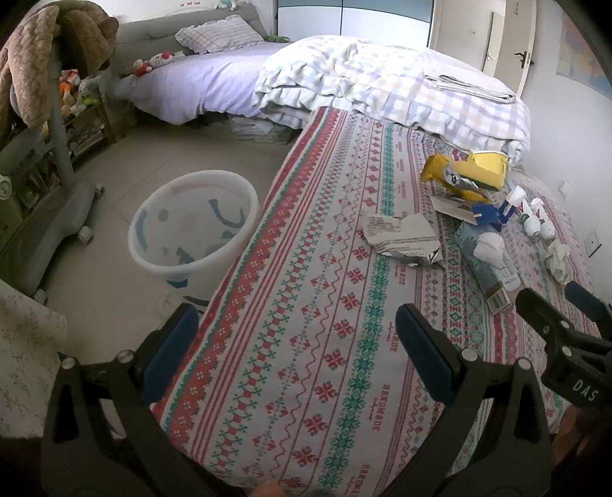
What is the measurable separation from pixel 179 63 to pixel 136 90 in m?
0.309

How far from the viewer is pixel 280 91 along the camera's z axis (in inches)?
19.48

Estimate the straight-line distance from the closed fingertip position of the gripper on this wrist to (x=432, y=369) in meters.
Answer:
0.082

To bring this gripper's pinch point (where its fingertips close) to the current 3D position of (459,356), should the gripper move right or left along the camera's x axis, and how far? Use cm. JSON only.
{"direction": "right", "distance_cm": 5.9}

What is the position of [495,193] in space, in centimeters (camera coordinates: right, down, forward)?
(39.1, -9.4, 33.4)

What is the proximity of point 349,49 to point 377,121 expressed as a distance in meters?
0.234

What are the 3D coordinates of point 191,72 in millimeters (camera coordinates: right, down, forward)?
(-422, -674, 693)

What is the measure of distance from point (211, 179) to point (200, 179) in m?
0.019

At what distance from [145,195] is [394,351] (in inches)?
36.62

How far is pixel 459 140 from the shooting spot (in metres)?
0.367

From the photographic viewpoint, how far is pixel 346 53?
0.438 metres

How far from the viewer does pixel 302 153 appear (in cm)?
35.7

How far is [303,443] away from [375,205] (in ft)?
0.893

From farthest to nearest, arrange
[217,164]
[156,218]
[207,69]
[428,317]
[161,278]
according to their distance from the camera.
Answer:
[217,164] > [207,69] > [156,218] > [161,278] > [428,317]

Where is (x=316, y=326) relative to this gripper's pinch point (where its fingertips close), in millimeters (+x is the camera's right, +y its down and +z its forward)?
(17, 37, 59)

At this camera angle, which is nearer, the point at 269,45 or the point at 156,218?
the point at 156,218

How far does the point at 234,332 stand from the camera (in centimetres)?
18.2

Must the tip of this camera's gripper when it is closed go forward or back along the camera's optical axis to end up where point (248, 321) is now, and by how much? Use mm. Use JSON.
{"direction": "forward", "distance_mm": 58}

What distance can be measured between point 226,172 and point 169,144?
3.128ft

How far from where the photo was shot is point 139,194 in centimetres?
77.0

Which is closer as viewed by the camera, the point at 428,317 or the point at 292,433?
the point at 292,433

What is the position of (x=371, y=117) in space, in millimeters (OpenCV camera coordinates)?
(158, -258, 429)

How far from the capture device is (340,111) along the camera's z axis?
1.450 ft

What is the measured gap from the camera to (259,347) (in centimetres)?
17.6

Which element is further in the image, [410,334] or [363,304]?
[363,304]

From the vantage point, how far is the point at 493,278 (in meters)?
0.186

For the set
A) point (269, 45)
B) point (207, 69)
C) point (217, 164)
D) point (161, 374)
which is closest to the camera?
point (161, 374)
